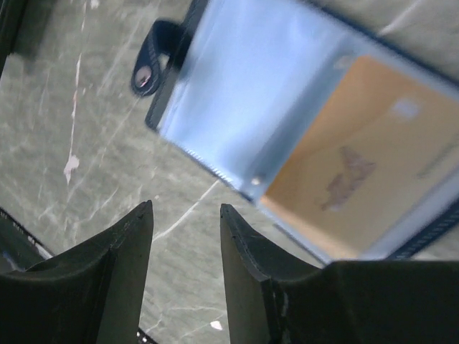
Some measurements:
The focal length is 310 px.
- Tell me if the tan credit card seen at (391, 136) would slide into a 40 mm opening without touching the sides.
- no
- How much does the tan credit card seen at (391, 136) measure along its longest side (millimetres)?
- 88 mm
